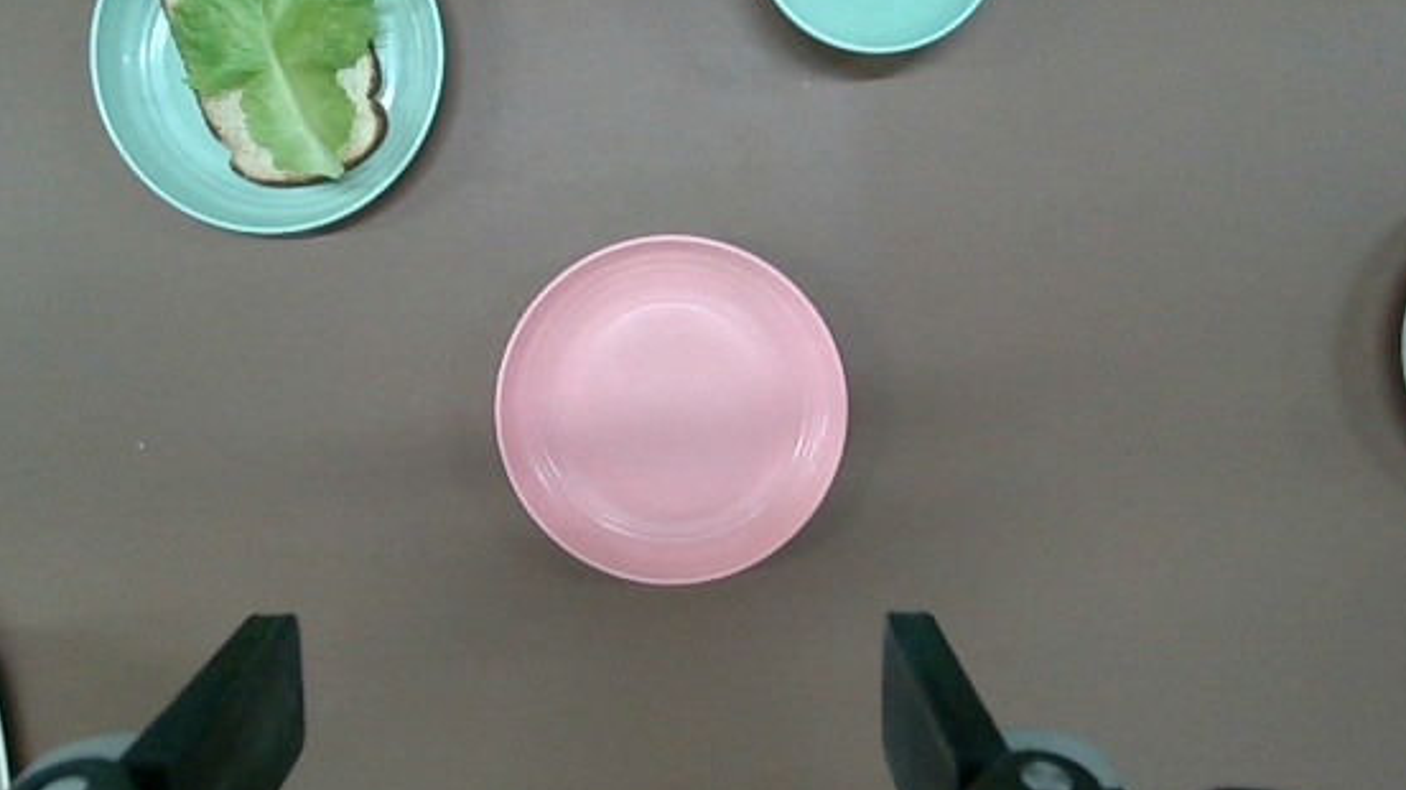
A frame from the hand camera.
Can you estimate how wide the pink plate actually is? Give it in centimetres. Roughly is fine. -> About 20 cm, judging by the image.
For this image, determine the depth of the pink plate. Give it in centimetres. Roughly is fine. -> Approximately 58 cm.
